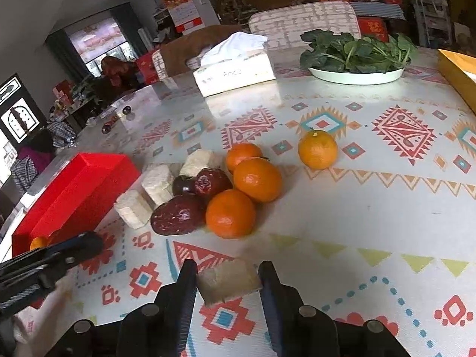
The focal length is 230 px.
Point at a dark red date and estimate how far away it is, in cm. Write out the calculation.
Position in the image: (182, 214)
Opposite edges: (174, 197), (182, 234)
Apparent size = √((182 − 174)² + (234 − 197)²) = 38 px
Actual size ≈ 2.9 cm
Depth = focal length × actual size / apparent size = 230 × 2.9 / 38 = 17.6 cm
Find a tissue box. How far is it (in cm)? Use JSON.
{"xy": [251, 68], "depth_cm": 34.2}
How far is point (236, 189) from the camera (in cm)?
16.7
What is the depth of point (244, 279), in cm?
10.3
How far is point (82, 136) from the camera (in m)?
0.705
